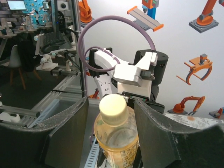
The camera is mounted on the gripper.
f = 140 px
**Question:** What's the sideways correction so the jaws line up with the cap near (112, 109)? No need to be exact.
**Answer:** 2 mm to the right

**Question:** Find the depth of the cap near (112, 109). No need to be exact.
**Answer:** 139 mm

